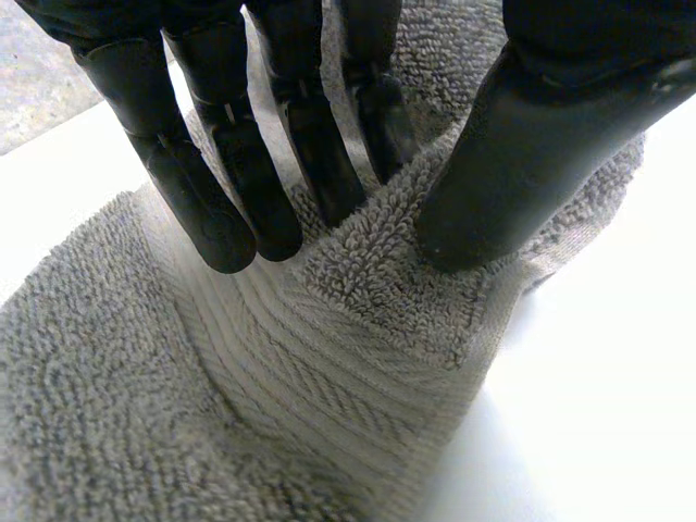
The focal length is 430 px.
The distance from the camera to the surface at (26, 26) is 52.4 cm.
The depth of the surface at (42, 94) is 55.2 cm.
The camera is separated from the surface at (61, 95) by 56.5 cm.
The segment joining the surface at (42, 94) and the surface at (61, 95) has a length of 2.0 cm.
